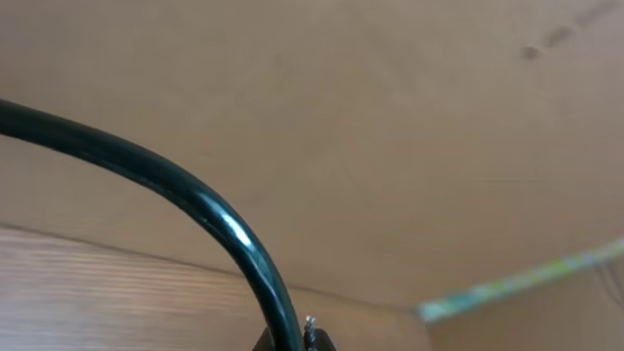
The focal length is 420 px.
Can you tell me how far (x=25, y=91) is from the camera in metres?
0.350

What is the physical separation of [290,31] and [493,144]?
0.303m

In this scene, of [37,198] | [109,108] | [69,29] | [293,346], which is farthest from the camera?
[37,198]

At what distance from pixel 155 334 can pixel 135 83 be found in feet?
1.112

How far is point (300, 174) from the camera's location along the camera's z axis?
0.509 metres

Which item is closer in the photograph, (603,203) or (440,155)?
(440,155)

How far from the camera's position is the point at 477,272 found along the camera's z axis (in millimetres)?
902

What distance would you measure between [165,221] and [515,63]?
43.3 centimetres

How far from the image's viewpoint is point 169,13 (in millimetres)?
322

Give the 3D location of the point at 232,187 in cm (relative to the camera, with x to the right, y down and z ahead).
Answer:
(-9.6, 1.5, 50.7)

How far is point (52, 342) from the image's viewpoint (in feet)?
1.460

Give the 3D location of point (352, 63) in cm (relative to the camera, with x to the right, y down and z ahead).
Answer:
(3.7, -10.1, 38.8)

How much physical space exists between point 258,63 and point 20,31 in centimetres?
18.0

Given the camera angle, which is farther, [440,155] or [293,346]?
[440,155]

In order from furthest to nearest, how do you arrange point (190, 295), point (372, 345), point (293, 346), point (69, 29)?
point (372, 345)
point (190, 295)
point (69, 29)
point (293, 346)

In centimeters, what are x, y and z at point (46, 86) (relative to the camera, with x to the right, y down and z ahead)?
(-22.3, -7.5, 35.1)

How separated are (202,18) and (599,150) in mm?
532

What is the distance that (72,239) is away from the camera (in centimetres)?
52.1

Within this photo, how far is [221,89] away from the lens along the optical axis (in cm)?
38.6

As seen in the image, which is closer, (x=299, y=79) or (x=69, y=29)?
(x=69, y=29)

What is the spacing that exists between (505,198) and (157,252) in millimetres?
518

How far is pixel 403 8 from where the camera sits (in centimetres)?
35.2

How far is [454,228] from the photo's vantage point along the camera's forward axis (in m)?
0.697
